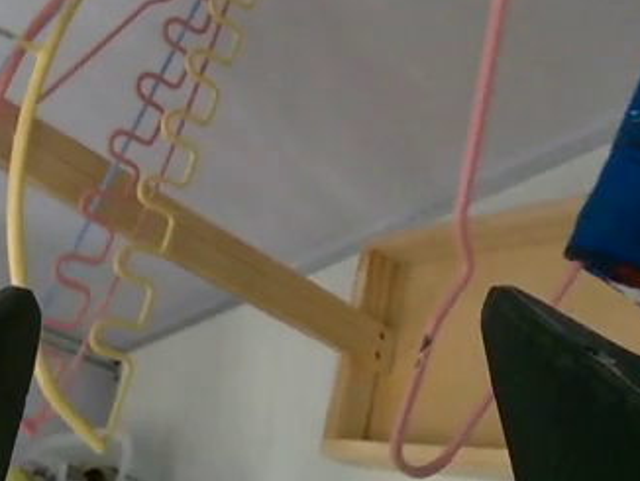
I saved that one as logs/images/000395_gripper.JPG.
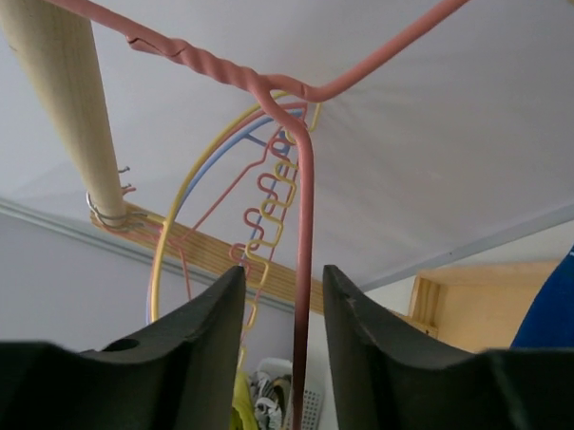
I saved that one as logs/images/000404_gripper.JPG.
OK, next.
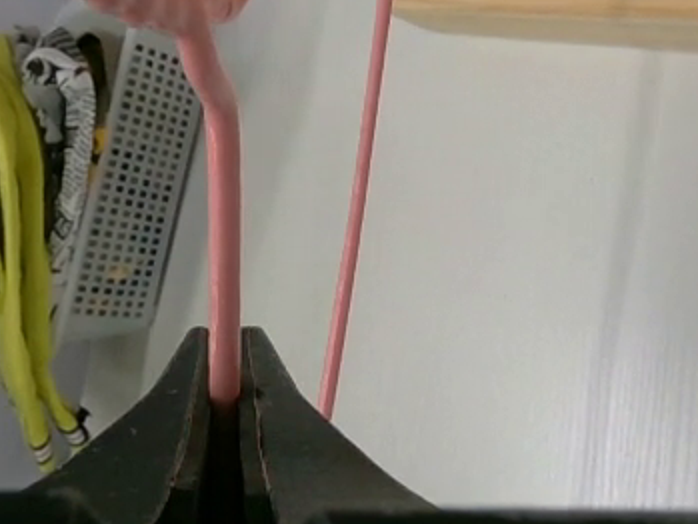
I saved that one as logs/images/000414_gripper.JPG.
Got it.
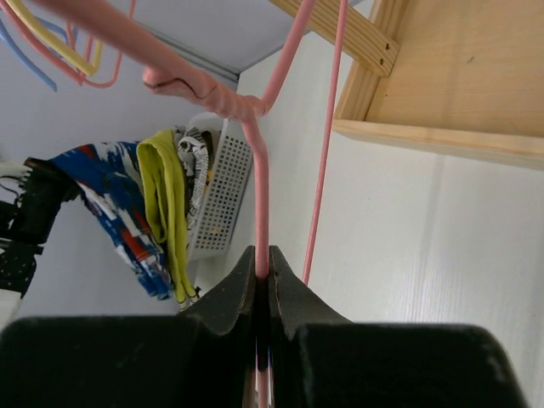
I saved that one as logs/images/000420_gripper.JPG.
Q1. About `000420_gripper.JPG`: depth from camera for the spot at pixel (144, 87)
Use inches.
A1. 34.6

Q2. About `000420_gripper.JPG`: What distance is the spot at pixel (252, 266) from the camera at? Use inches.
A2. 4.6

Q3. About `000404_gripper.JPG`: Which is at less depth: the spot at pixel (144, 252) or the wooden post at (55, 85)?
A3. wooden post at (55, 85)

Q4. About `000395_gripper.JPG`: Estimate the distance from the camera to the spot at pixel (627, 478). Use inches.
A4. 3.7

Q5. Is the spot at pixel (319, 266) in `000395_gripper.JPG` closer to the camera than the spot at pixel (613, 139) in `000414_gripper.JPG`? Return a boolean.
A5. False

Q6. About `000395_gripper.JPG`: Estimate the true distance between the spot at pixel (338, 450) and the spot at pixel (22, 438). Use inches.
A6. 24.6

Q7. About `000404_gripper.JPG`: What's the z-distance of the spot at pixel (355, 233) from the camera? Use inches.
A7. 29.1

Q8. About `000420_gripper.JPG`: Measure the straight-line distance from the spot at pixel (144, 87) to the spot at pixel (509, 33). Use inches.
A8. 31.7

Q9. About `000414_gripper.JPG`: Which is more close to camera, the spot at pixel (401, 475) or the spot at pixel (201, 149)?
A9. spot at pixel (401, 475)

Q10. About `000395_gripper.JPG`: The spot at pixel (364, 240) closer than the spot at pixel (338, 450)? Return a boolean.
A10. False

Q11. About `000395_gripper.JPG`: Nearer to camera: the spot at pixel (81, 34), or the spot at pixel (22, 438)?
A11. spot at pixel (81, 34)

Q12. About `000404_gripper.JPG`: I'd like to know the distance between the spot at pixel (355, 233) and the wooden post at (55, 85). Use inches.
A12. 25.3

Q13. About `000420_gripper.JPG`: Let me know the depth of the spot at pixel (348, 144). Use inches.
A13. 20.4

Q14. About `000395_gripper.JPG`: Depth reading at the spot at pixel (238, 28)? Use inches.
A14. 26.8

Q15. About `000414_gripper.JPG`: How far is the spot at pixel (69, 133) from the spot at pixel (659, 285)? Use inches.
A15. 18.0

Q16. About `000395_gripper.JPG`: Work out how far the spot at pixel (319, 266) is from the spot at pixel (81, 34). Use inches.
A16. 16.8

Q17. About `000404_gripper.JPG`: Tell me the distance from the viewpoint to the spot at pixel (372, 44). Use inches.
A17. 15.3

